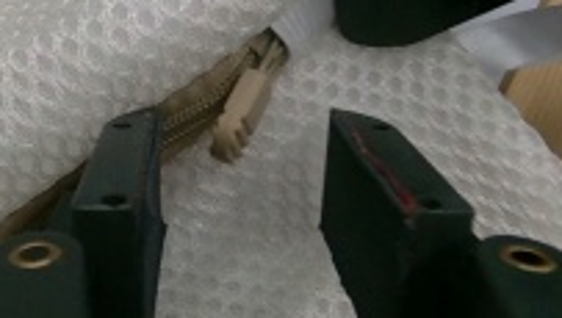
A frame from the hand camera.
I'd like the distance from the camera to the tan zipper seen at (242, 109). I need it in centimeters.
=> Approximately 10.9 centimeters.
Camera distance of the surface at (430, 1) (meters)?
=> Roughly 0.110 meters.
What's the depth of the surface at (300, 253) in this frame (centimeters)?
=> Roughly 11.9 centimeters from the viewpoint.
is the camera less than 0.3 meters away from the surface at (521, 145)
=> yep
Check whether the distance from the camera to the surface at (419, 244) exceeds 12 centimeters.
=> nope
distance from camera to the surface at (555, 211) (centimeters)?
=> I'd estimate 12.8 centimeters.
